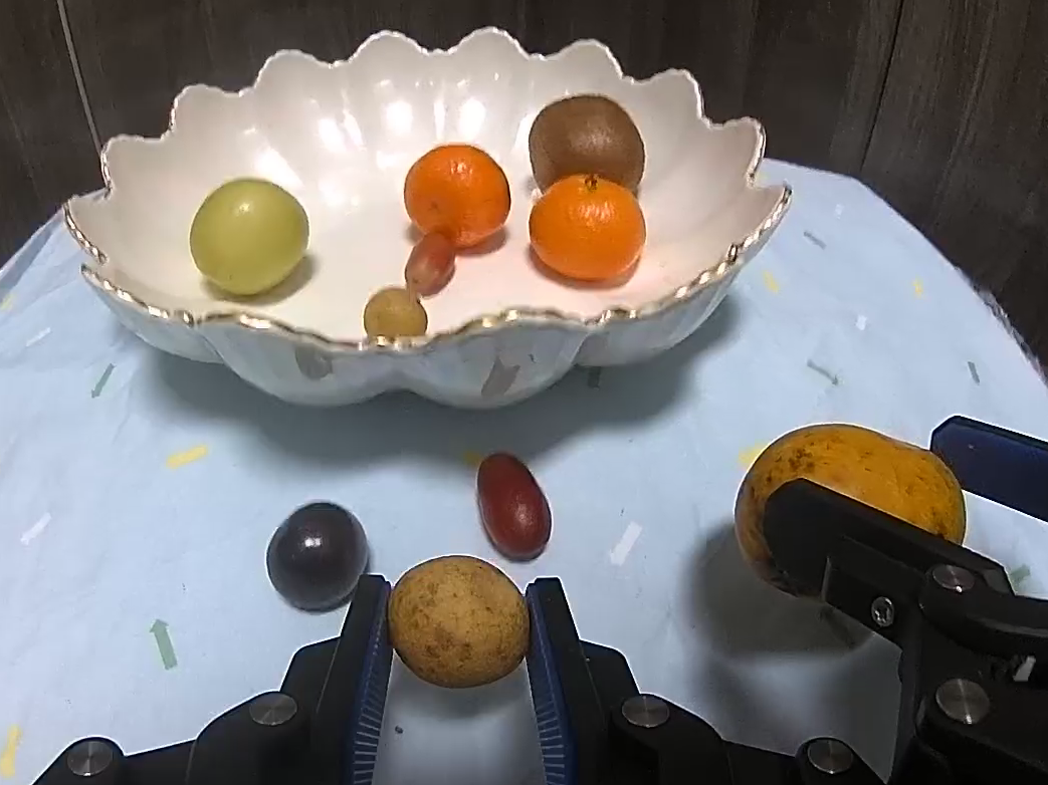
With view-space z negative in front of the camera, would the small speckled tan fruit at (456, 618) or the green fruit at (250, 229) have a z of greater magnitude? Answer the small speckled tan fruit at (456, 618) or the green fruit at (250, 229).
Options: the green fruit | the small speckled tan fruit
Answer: the green fruit
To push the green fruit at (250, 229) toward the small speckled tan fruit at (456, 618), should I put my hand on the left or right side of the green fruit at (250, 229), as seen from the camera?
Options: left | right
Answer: left
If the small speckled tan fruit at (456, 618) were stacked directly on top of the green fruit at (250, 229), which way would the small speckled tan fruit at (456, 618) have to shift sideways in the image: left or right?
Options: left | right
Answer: left
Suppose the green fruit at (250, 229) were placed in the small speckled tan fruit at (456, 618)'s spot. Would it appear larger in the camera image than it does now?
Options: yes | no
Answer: yes
